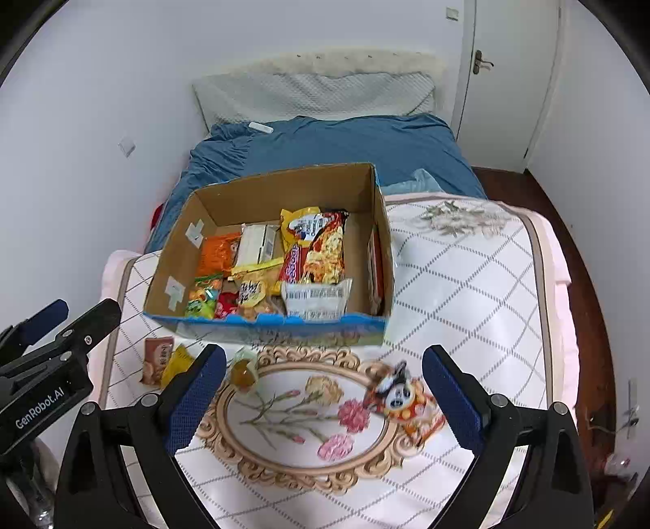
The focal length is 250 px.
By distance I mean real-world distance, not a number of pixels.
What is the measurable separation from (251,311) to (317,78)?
1411 millimetres

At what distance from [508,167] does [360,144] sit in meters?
1.557

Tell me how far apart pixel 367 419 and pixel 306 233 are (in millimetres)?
278

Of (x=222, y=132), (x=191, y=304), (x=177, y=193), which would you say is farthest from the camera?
(x=222, y=132)

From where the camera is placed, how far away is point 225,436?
27.5 centimetres

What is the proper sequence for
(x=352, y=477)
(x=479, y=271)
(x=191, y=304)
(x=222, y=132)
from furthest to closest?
(x=222, y=132), (x=191, y=304), (x=479, y=271), (x=352, y=477)

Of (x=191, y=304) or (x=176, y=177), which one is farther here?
(x=176, y=177)

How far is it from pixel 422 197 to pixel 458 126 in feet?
4.941

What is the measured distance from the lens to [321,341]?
0.308 metres

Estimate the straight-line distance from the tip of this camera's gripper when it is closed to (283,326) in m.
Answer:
0.135

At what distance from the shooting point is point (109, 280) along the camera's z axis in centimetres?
40.9

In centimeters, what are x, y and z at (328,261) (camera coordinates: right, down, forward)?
(0.9, -2.1, 35.2)

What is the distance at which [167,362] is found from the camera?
1.071ft

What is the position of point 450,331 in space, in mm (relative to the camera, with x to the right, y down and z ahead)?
(163, 70, 283)

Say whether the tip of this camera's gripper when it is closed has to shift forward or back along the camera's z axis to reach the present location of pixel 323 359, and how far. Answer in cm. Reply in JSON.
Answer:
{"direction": "forward", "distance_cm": 20.1}

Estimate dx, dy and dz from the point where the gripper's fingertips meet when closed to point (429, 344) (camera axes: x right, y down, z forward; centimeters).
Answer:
(13.7, 5.1, 16.3)

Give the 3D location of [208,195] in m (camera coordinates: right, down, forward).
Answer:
(-0.206, -0.147, 0.406)

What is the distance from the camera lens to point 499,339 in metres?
0.252

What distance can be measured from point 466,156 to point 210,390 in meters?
2.156

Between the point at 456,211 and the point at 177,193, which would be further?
the point at 177,193

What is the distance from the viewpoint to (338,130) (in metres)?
1.194

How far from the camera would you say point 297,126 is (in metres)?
1.235

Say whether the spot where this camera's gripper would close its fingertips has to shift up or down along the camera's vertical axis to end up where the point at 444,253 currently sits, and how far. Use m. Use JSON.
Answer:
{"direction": "up", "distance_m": 0.069}

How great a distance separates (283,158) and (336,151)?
0.848ft

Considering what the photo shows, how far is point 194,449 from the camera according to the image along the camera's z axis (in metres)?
0.255

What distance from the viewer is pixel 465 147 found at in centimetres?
151.6

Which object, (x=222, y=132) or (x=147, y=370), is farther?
(x=222, y=132)
